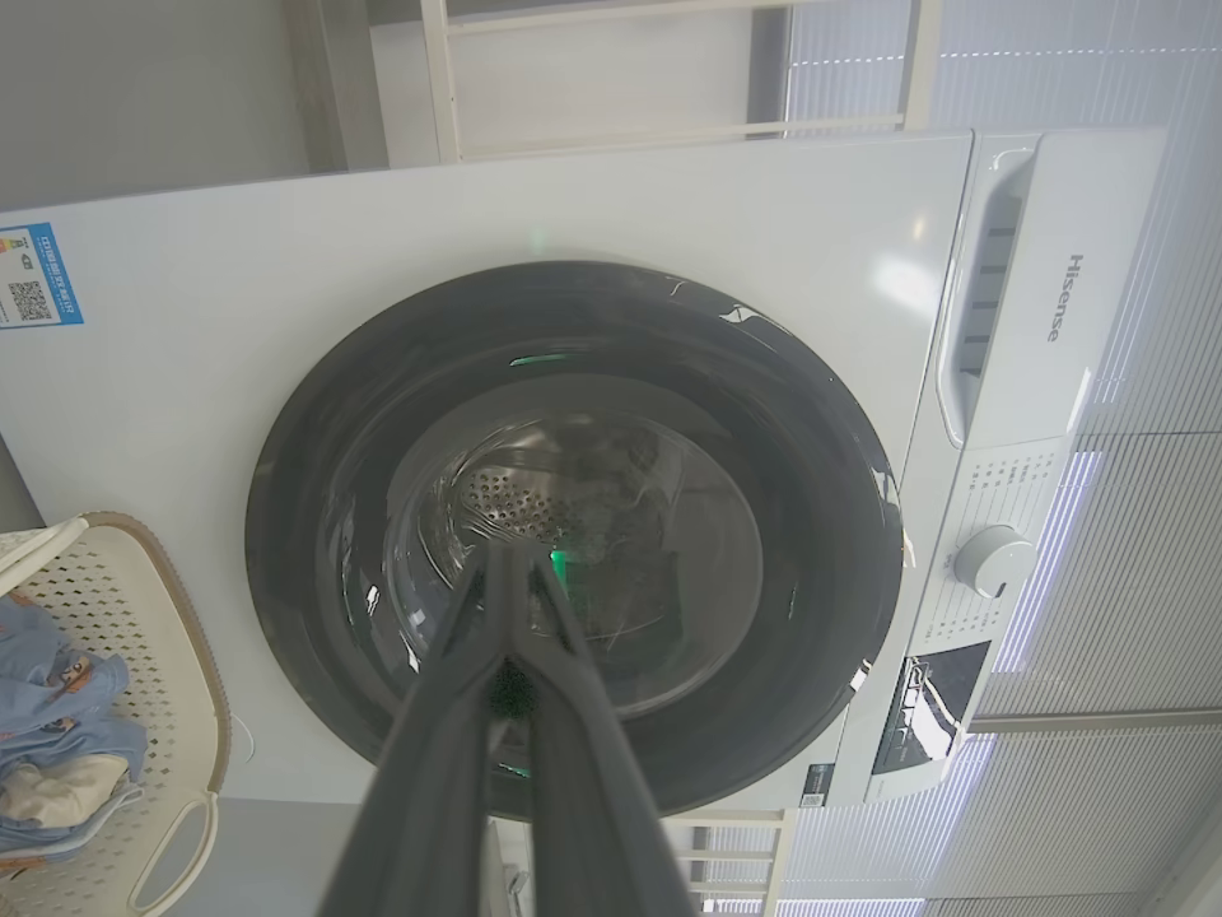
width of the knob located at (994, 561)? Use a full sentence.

The width across the knob located at (994, 561) works out to 5.5 cm.

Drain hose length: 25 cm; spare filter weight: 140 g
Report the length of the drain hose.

25 cm

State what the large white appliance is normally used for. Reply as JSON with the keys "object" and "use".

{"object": "washing machine", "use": "washing clothes and other laundry"}

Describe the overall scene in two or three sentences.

A white front-loading washing machine with a dark round door fills most of the view, which appears turned on its side. A cream perforated basket holding blue and beige fabric sits near it, and a dark gripper reaches in front of the door. White frames and ridged panels can be seen in the background.

